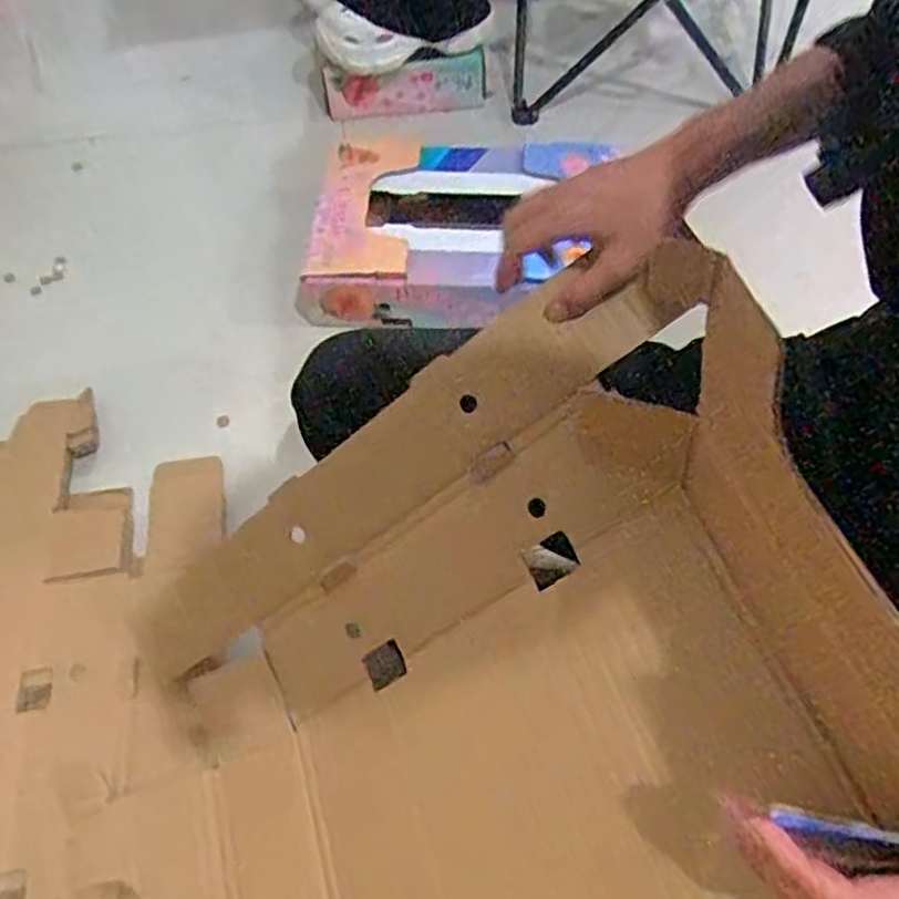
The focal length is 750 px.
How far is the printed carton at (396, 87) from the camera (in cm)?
114.9
